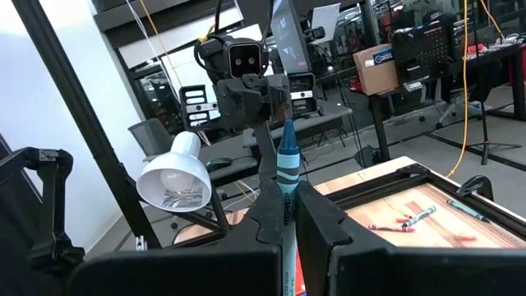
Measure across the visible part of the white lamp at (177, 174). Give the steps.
Physical size ≈ 12.7 cm
Opposite edges: (159, 156), (206, 204)
Size in the image = √((206 - 159)² + (204 - 156)²) = 67 px
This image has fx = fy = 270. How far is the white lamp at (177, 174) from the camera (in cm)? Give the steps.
Distance = focal length · physical size / size in the image = 270 · 12.7 / 67 = 51.2 cm
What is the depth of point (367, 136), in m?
3.342
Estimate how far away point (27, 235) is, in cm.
190.6
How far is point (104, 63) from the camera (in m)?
3.119
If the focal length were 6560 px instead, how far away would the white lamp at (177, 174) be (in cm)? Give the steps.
Distance = focal length · physical size / size in the image = 6560 · 12.7 / 67 = 1243.5 cm
